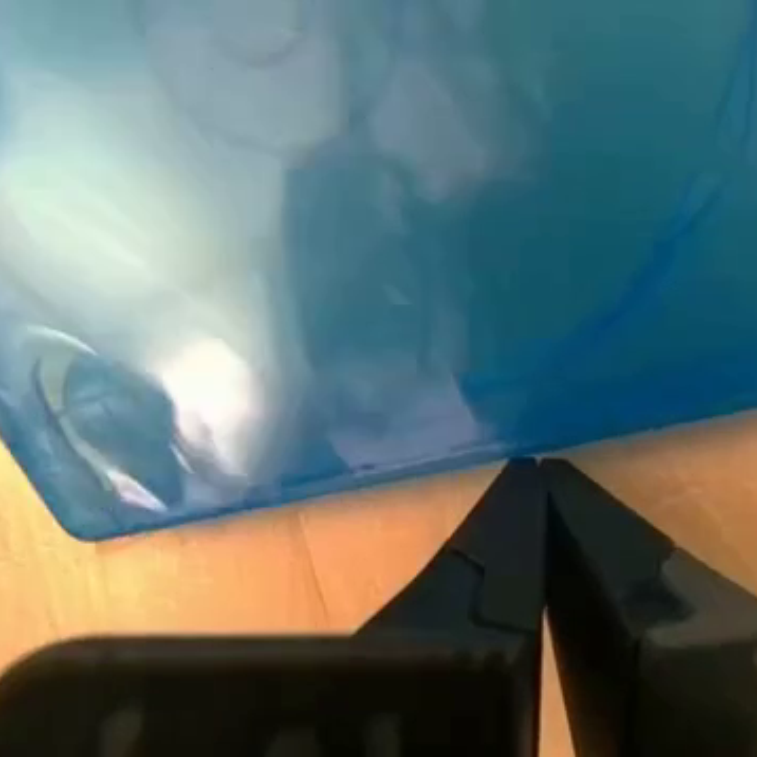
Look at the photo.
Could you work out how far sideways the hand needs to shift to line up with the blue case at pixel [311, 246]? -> Left: 4.1 centimeters
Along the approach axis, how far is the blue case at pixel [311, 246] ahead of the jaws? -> 2.5 centimeters
